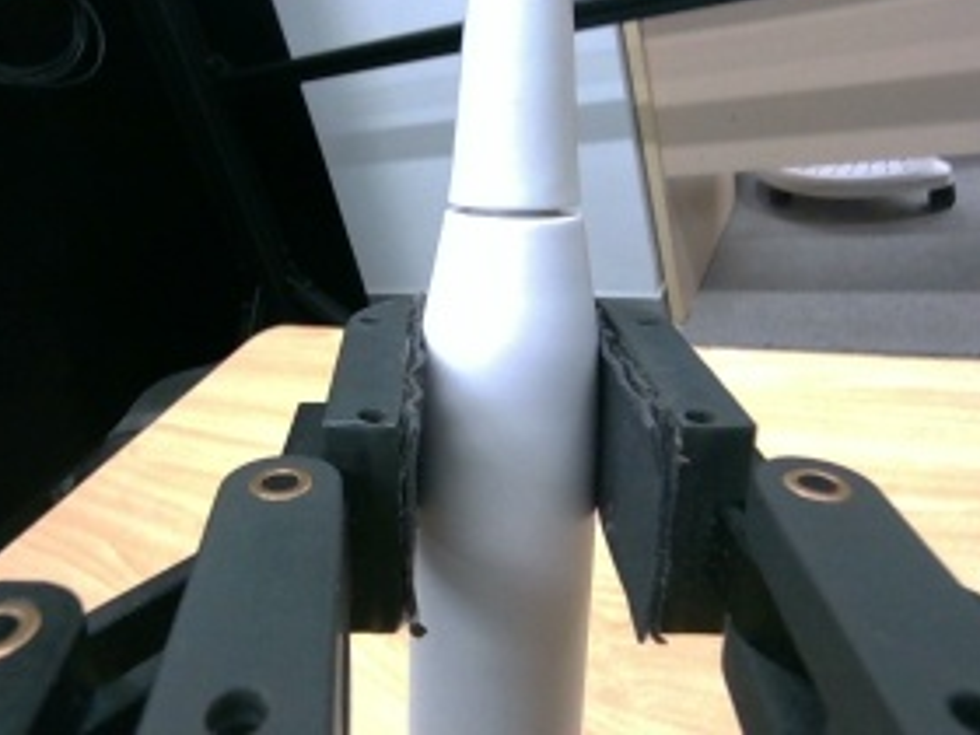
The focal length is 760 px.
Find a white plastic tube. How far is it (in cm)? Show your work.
Pixel: (512, 316)
Opposite edges: (425, 312), (593, 318)
Size in pixels = sqrt((593 - 425)^2 + (318 - 312)^2) = 168 px
Actual size: about 2.1 cm
Distance = focal length * actual size / size in pixels = 760 * 2.1 / 168 = 9.5 cm
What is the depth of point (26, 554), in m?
0.46
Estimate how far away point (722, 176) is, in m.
1.77
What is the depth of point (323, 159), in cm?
135.8
